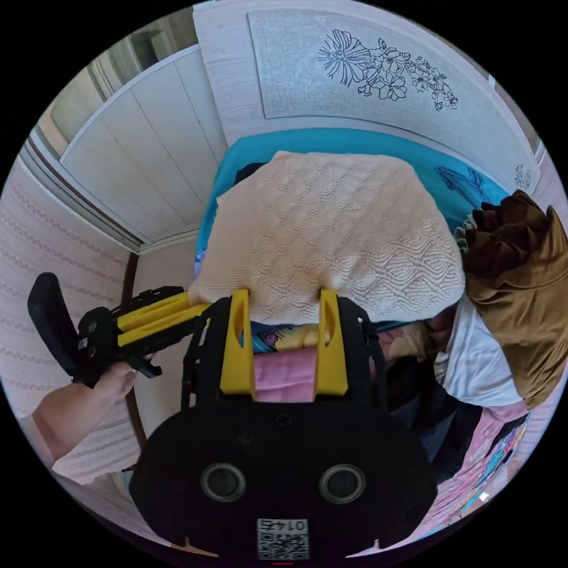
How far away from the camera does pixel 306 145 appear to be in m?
0.234

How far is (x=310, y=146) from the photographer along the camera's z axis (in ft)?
0.768

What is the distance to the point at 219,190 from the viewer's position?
0.272 metres
